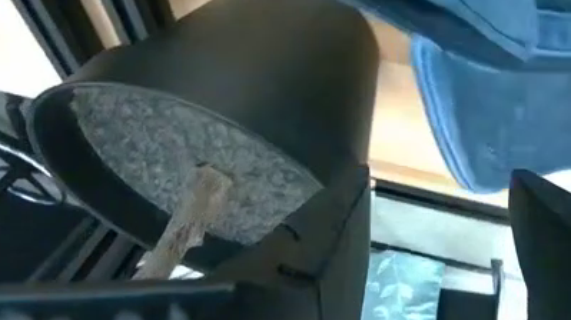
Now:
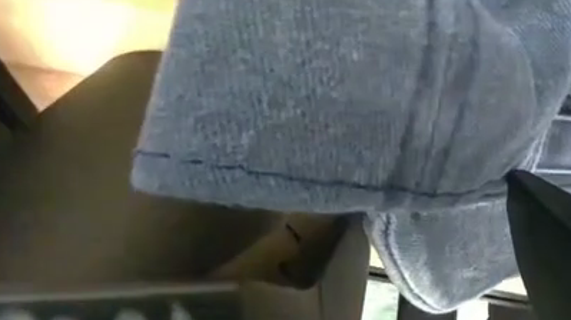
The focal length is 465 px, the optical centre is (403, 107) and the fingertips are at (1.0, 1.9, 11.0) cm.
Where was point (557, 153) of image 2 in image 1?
[547, 39]
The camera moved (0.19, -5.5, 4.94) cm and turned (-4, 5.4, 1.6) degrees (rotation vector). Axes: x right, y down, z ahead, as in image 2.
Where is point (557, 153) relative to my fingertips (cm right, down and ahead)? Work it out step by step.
Same point in image 1: (547, 39)
Lens distortion: small
Without the rotation = (547, 39) rotated by (4, -5.4, -1.6) degrees = (499, 4)
Shift in y = 4 - 153 = -149 px
Pixels from centre = 4 - 107 = -103 px
Depth = (focal length × move down - pixels from centre × move ahead) / shift = (465 × (-5.5) - (-103) × 4.94) / (-149) = (-2557.5 - (-508.82)) / (-149) = -2048.68 / (-149) = 13.7 cm
Right of the camera = (x - centre x) × depth / focal length = (557 - 403) × 13.7 / 465 = 4.5 cm
Down from the camera = (y - centre y) × depth / focal length = (153 - 107) × 13.7 / 465 = 1.4 cm
From the fingertips = (right, down, depth) - fingertips = (4.5, 1.4, 13.7) - (1.0, 1.9, 11.0) = (3.5, -0.5, 2.7) cm
Is that point where the fingertips would close? no
